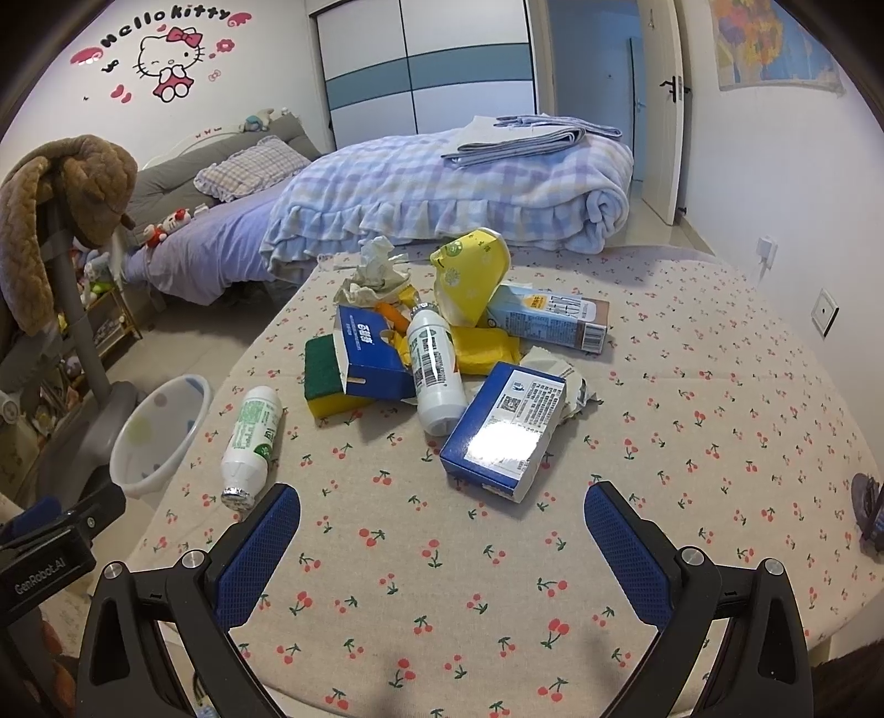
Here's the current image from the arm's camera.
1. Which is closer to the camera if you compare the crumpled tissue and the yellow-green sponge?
yellow-green sponge
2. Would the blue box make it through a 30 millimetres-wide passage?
No
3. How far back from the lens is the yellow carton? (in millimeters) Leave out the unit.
283
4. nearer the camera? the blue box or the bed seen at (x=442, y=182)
blue box
